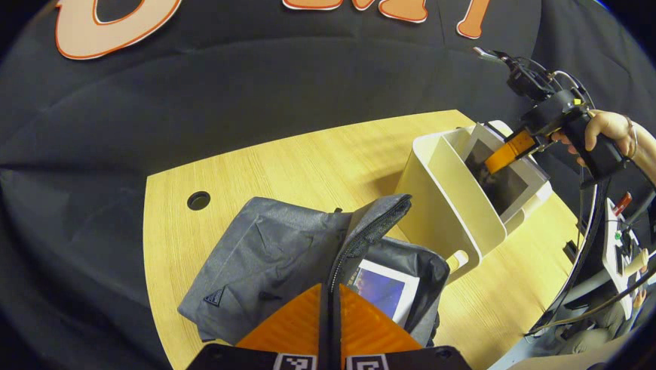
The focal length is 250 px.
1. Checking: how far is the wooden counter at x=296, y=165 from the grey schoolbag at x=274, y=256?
Around 28.2cm
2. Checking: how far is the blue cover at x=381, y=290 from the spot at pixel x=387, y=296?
Around 1.4cm
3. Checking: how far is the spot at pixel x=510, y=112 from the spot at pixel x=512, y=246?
Around 96.5cm
